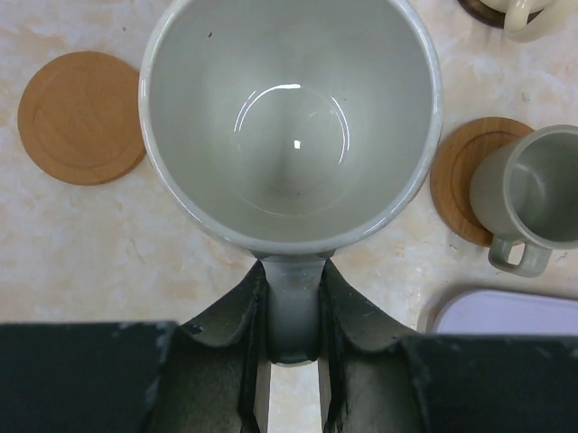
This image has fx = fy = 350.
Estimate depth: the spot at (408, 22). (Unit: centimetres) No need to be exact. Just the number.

10

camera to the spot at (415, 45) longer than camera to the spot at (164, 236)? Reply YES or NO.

NO

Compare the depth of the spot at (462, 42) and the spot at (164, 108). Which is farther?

spot at (462, 42)

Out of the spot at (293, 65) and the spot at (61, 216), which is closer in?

spot at (293, 65)

